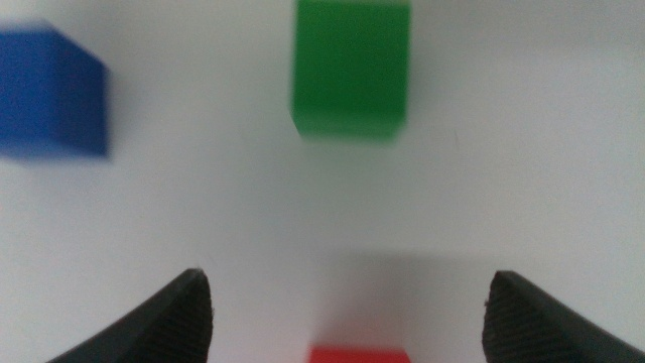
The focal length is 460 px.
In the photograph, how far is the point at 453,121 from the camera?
0.246m

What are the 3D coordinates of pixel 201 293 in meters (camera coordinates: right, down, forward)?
(-0.030, 0.028, 0.111)

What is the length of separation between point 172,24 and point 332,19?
0.104 m

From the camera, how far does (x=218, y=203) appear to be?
0.245 meters

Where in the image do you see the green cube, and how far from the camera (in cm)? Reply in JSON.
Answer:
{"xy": [351, 70], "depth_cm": 19.4}

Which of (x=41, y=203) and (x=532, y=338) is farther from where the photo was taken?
(x=41, y=203)

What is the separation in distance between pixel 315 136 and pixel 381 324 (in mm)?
105

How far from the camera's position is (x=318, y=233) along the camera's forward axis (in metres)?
0.243

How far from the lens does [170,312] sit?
0.304ft

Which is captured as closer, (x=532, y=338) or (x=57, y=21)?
(x=532, y=338)

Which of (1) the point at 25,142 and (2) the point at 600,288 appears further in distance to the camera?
(2) the point at 600,288

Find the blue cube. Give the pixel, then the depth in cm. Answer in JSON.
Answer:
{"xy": [50, 93], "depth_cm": 19.6}

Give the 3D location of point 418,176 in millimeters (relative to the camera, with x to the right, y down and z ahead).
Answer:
(52, -2, 245)

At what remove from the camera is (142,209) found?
0.245 metres

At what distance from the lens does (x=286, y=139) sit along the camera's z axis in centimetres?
24.6

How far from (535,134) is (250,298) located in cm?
17.5

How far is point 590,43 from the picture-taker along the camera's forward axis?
247 millimetres

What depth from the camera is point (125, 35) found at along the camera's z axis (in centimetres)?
25.0

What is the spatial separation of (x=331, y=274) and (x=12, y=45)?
0.594 feet
